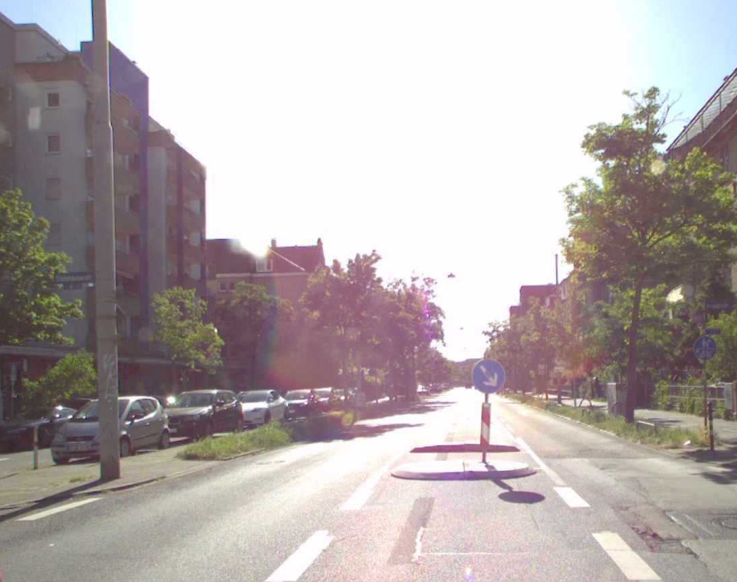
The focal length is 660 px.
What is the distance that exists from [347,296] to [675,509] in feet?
81.1

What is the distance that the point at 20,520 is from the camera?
3.99 m

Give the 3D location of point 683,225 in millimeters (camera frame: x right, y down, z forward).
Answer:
(9473, -1910, 19253)

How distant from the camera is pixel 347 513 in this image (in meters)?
7.73

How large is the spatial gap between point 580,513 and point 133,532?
16.5ft

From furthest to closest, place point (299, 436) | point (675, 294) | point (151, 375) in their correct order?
point (151, 375) → point (675, 294) → point (299, 436)

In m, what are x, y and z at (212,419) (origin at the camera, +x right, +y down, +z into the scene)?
(-4.99, 4.18, 21.56)

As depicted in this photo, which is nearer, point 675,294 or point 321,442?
point 321,442

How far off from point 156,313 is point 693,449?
3871cm

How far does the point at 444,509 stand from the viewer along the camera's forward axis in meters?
7.62

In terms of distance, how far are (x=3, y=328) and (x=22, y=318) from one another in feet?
16.9

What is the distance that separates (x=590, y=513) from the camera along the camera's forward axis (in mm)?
6964

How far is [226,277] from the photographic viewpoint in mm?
70119

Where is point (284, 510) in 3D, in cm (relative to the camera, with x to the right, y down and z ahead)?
(-104, 275, 816)

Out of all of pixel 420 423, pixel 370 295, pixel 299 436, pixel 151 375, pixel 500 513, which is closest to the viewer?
pixel 500 513

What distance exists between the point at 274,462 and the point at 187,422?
24.3 ft

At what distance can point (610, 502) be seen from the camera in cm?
768

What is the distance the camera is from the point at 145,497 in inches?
382

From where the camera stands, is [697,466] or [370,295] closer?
[697,466]

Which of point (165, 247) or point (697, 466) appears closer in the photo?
point (697, 466)

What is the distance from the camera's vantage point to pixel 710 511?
6.90 meters

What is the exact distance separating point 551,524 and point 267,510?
355cm

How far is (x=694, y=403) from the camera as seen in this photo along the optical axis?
2546cm
